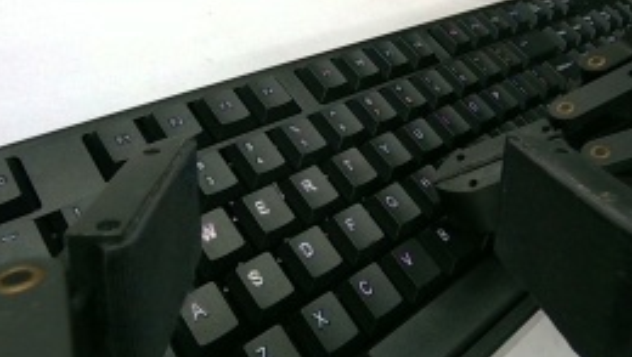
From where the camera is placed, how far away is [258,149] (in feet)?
0.581

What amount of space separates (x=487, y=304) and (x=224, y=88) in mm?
116

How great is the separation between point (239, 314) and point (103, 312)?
0.261 ft

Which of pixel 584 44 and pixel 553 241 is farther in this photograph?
pixel 584 44

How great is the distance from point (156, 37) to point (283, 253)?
121mm

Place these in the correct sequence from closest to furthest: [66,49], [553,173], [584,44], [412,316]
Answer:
[553,173] → [412,316] → [66,49] → [584,44]

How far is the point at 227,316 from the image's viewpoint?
0.143 metres

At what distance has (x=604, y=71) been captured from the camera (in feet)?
0.594

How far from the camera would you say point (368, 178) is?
185 millimetres

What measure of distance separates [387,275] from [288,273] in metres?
0.033

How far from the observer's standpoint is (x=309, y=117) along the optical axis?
197mm

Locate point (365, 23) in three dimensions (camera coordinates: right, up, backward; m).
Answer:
(0.027, 0.084, -0.281)

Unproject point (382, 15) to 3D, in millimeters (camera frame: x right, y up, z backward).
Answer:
(37, 91, -290)

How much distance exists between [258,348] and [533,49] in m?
0.216

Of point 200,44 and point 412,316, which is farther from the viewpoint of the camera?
point 200,44

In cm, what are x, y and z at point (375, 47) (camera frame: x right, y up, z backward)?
(2.6, 5.8, -23.0)

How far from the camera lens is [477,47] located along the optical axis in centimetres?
26.5

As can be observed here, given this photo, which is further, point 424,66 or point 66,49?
point 424,66

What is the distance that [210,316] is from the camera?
141 mm

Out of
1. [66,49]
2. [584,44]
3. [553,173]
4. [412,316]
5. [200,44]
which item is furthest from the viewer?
[584,44]

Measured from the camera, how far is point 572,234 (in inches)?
3.31

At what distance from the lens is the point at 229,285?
0.493ft

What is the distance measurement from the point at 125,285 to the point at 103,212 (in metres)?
0.011
